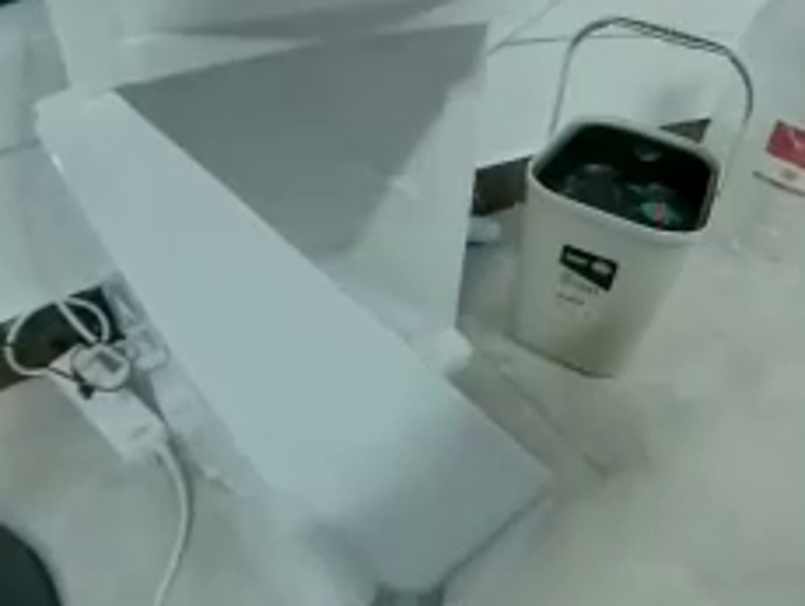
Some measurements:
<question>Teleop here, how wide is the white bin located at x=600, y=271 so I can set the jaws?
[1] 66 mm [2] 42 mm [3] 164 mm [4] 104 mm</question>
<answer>3</answer>
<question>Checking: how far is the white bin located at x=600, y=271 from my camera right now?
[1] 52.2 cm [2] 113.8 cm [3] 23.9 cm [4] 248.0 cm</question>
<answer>1</answer>
